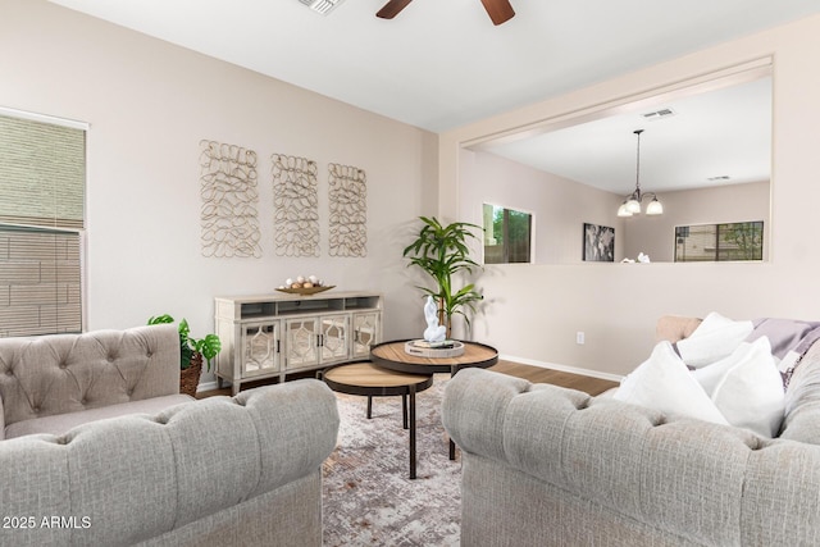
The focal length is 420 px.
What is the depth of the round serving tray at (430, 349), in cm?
272.8
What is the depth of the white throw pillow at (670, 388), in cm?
95.9
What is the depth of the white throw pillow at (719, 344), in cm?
183.8
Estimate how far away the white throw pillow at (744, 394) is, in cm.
98.6
